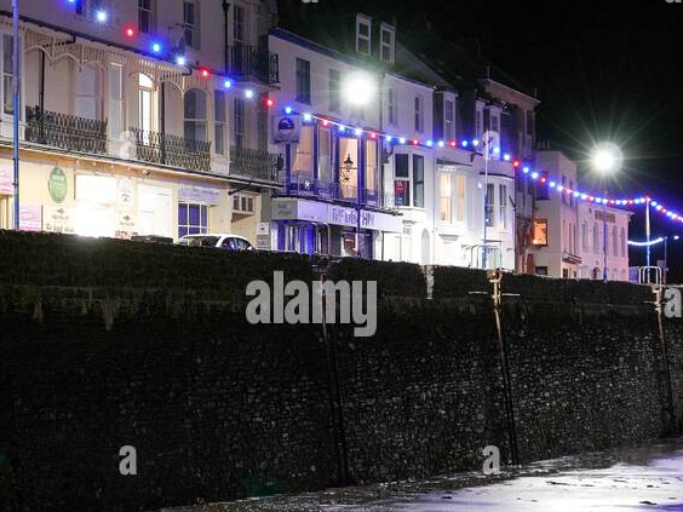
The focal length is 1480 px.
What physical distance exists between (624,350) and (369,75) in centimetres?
1615

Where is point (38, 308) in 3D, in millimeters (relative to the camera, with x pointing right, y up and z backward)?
(-3945, -676, -19221)

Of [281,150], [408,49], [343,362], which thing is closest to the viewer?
[343,362]

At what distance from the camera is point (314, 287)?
85.3 ft

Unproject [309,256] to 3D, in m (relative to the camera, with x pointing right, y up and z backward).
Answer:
(-0.56, 0.00, -25.79)

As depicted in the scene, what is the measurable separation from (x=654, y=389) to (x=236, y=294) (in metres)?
22.0

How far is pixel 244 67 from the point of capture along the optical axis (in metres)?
43.6

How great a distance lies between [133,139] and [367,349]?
12843 millimetres

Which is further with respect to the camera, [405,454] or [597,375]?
[597,375]

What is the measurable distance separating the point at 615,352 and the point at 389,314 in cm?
1314

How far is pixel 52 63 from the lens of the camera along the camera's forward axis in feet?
116

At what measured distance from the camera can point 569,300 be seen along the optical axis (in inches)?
1467

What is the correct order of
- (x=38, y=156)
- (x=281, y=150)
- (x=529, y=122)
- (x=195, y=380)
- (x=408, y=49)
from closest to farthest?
(x=195, y=380), (x=38, y=156), (x=281, y=150), (x=408, y=49), (x=529, y=122)

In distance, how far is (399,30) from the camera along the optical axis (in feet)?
202

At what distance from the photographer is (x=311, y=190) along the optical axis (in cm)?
4751

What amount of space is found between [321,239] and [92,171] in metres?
13.4

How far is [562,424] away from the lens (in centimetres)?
3539

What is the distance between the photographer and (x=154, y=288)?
21532 millimetres

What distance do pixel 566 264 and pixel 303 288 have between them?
46.4 m

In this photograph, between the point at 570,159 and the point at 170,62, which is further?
the point at 570,159

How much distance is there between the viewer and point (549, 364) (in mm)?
35200

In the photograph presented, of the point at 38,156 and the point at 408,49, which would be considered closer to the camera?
the point at 38,156

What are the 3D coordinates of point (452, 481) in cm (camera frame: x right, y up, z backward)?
(208, -422, -2765)
